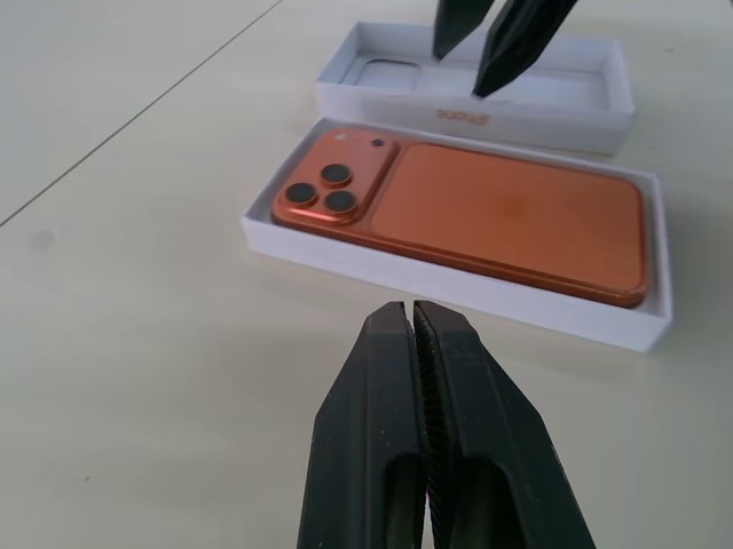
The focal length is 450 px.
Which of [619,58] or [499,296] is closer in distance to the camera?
[499,296]

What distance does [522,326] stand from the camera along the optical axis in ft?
0.613

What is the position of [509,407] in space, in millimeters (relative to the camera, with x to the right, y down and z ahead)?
(20, 19, 64)

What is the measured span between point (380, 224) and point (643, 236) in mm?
107

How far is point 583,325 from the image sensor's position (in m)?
0.176

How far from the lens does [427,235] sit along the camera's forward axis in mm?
186

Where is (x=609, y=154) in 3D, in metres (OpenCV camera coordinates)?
(0.138, -0.070, 0.255)

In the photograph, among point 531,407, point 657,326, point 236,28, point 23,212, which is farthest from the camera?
point 236,28

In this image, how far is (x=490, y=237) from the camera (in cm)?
18.4

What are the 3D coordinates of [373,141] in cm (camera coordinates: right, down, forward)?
(0.4, -6.7, 22.4)

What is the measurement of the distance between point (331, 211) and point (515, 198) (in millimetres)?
81

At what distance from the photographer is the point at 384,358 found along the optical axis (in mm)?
71

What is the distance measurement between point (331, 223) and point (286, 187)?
1.21 inches

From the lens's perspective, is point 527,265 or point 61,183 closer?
point 527,265

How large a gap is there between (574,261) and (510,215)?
0.033 metres

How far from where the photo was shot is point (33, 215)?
0.237 metres

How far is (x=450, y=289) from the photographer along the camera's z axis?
0.602ft

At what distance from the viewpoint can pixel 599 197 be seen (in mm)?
196

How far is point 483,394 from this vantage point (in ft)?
0.215

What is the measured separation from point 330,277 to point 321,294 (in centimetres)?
1.0

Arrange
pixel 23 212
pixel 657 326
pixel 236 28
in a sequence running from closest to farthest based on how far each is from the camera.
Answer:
1. pixel 657 326
2. pixel 23 212
3. pixel 236 28

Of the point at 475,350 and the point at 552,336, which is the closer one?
the point at 475,350

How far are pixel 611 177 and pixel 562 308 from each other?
7.6 cm
